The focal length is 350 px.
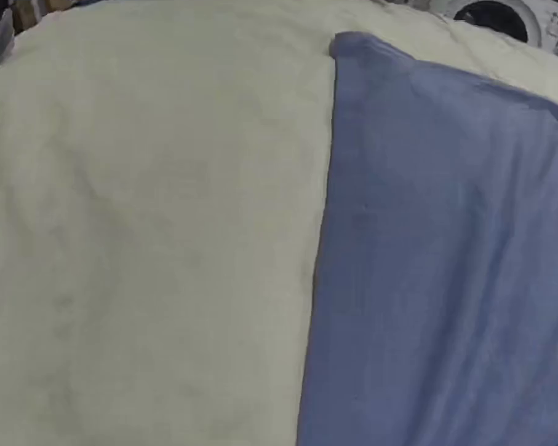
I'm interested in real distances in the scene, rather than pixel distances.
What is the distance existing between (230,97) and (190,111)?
0.035 m

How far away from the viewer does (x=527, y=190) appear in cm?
22.4

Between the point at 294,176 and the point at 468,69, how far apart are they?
0.351 meters

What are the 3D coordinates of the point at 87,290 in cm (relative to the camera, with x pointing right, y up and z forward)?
(-9.1, -2.6, 15.0)

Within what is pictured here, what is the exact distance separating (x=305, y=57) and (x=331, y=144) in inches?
6.44

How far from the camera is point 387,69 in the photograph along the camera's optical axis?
333mm

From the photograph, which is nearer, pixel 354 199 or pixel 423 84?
pixel 354 199

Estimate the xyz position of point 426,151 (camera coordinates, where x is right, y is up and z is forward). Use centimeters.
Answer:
(10.2, 5.5, 23.6)

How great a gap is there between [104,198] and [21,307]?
0.242ft

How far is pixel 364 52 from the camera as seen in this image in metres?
0.353

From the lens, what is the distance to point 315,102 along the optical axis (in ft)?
0.884

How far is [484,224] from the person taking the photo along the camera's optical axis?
0.193 meters

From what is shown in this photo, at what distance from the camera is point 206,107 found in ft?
0.842

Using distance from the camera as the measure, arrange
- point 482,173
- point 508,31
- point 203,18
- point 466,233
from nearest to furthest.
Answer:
1. point 466,233
2. point 482,173
3. point 203,18
4. point 508,31

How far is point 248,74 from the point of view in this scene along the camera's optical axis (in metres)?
0.304

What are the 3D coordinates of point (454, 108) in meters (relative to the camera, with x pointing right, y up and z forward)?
(0.153, 0.113, 0.288)

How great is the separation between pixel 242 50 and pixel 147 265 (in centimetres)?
27.9

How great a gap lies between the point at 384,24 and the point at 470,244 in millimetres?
487

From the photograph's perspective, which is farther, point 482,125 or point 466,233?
point 482,125

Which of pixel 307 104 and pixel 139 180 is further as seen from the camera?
pixel 307 104

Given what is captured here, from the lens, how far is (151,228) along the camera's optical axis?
0.570 feet

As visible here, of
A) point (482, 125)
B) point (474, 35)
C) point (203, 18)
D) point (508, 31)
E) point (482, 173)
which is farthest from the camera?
point (508, 31)

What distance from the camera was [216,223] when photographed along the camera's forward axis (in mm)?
179
